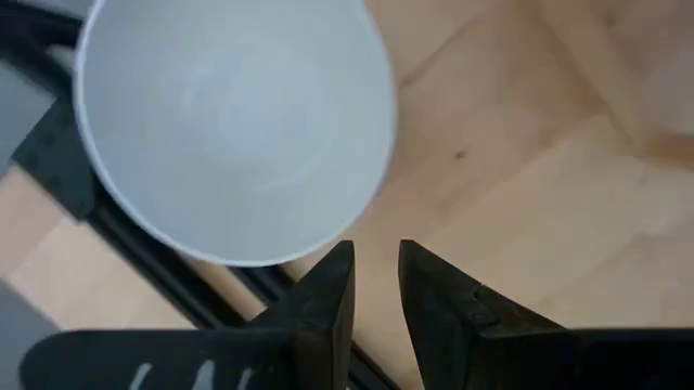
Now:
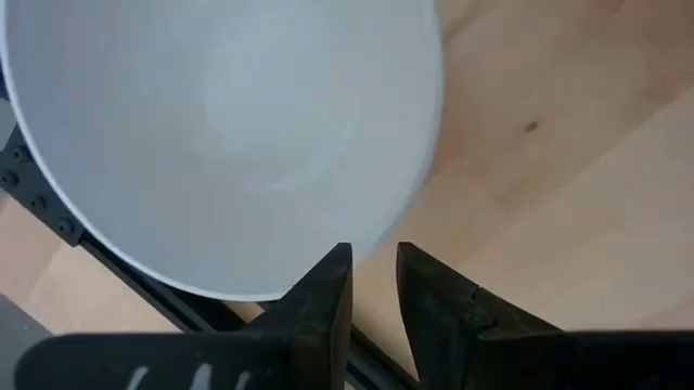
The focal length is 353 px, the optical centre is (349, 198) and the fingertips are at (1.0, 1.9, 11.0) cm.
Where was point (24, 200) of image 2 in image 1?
[42, 180]
